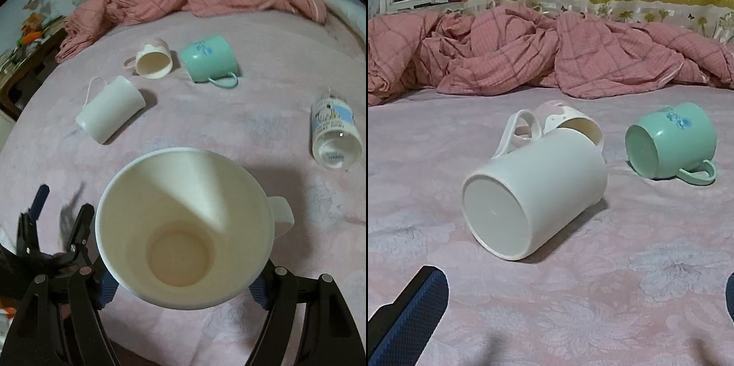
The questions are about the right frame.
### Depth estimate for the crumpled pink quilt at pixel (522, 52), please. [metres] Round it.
The crumpled pink quilt at pixel (522, 52) sits about 0.95 m away.

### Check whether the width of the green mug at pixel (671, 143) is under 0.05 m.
Nope

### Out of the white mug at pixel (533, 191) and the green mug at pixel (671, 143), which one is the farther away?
I think the green mug.

